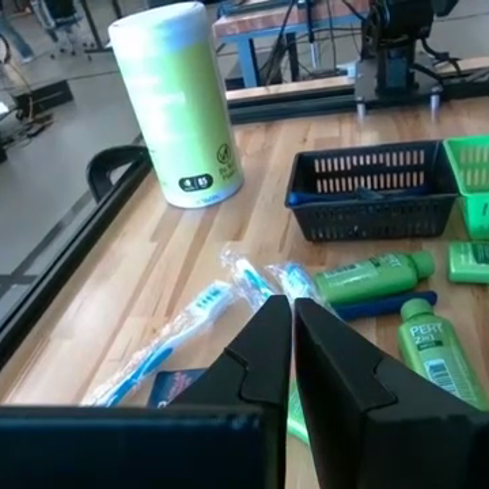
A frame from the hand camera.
Q1. How long is the green bottle near (382, 276)?
A) 36.9 centimeters B) 9.6 centimeters C) 15.1 centimeters D) 23.6 centimeters
A1. B) 9.6 centimeters

Q2. From the camera, how far is the green bottle near (382, 276)?
A) 35.3 centimeters B) 23.7 centimeters
A2. A) 35.3 centimeters

Q3. Would a 6 centimeters slot accommodate the green bottle near (382, 276) widthwise?
A) Yes B) No
A3. A) Yes

Q4. Measure how far the green bottle near (382, 276) and the black basket near (376, 212) are from each other.
A) 12.3 centimeters B) 7.1 centimeters
A4. B) 7.1 centimeters

Q5. Compute the depth of the black basket in camera coordinates.
A) 39.8 centimeters B) 24.6 centimeters C) 15.3 centimeters
A5. A) 39.8 centimeters

